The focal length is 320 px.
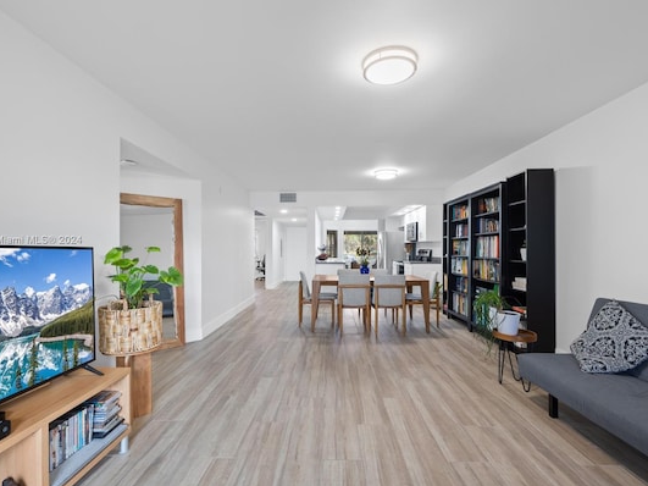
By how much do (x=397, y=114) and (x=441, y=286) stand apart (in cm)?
364

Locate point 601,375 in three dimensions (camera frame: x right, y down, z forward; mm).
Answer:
(1886, 903, 2226)

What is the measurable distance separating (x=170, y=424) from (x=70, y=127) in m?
2.17

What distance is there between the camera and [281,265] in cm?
1137

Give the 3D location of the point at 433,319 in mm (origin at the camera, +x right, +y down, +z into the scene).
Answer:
(1969, 1374, 5792)

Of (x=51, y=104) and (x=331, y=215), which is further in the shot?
(x=331, y=215)

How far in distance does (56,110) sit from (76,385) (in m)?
1.68

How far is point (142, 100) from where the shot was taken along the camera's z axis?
2.66 meters

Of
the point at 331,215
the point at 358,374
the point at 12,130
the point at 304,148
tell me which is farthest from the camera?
the point at 331,215

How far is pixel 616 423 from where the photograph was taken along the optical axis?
1764 millimetres

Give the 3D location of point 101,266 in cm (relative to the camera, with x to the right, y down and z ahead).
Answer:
(-169, 18, 237)

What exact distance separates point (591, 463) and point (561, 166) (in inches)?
110

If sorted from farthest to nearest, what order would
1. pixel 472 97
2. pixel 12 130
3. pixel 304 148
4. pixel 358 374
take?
pixel 304 148 → pixel 358 374 → pixel 472 97 → pixel 12 130

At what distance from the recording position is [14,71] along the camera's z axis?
1703 millimetres

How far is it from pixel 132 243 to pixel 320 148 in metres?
5.47

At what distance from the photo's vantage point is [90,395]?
1.65 m

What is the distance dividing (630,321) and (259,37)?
3159 millimetres

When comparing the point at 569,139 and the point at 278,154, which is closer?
the point at 569,139

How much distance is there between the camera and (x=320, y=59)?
6.91ft

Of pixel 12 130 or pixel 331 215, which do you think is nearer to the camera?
pixel 12 130

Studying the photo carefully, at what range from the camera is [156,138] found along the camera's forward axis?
3137 millimetres

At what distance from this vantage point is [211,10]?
1.66 meters

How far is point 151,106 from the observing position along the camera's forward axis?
2.78 metres
